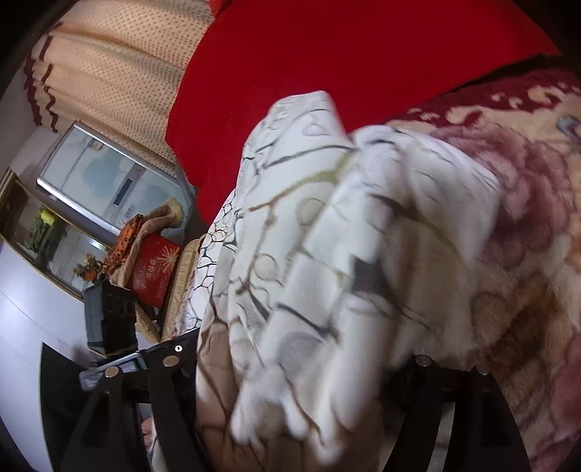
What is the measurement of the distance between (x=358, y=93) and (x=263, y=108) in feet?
0.683

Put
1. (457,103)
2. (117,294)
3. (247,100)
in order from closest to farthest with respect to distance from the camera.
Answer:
(457,103) → (117,294) → (247,100)

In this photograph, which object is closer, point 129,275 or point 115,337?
point 115,337

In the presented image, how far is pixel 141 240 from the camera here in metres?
0.769

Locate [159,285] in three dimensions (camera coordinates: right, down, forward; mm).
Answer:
(-569, 130, 823)

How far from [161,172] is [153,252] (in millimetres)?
677

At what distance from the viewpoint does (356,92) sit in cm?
24.8

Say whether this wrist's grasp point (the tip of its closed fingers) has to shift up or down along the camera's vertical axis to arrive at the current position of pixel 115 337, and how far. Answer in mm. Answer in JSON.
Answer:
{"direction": "down", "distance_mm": 43}

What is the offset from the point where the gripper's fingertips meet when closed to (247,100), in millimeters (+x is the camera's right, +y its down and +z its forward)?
(-100, -371, 264)

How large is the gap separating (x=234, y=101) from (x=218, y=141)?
14.9cm

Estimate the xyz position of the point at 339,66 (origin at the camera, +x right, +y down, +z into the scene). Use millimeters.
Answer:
(68, -280, 238)

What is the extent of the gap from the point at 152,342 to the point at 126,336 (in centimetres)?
75.0

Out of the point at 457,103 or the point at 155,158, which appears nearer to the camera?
the point at 457,103

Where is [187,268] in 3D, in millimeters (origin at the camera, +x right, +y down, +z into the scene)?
(-429, 56, 835)

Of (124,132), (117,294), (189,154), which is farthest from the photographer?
(124,132)

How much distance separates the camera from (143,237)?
2.557 ft

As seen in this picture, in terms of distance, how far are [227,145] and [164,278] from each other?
2.071 ft

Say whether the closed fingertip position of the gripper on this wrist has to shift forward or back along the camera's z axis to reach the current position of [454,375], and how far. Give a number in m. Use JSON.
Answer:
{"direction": "back", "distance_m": 0.076}

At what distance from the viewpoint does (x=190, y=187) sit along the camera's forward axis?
1.030 metres

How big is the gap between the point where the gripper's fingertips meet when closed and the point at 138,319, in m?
0.875

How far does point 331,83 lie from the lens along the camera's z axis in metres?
0.262

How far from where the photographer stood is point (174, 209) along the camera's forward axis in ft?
3.140

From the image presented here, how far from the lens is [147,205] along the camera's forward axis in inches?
44.63

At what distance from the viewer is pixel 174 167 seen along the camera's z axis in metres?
1.195

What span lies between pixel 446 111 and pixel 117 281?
108.5cm

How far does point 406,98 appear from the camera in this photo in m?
0.210

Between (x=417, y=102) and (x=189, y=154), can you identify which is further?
(x=189, y=154)
